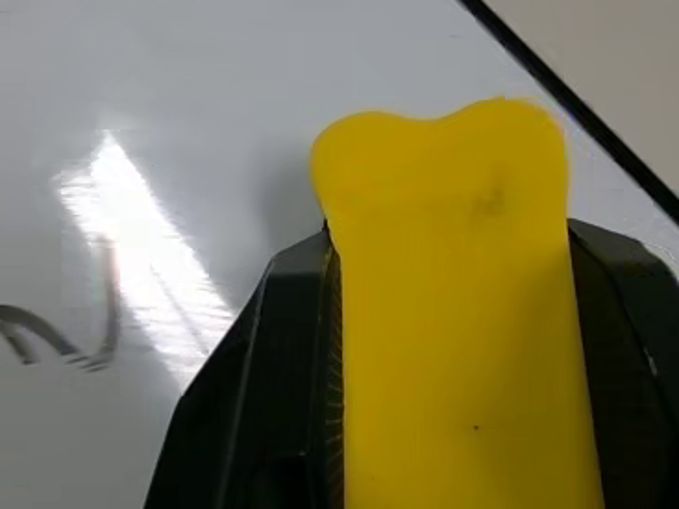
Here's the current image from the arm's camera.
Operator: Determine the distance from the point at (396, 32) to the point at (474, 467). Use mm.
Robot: about 83mm
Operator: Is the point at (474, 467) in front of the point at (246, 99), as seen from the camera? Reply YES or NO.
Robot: YES
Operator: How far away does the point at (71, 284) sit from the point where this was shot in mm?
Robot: about 111mm
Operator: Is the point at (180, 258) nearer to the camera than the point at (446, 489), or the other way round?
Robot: the point at (446, 489)
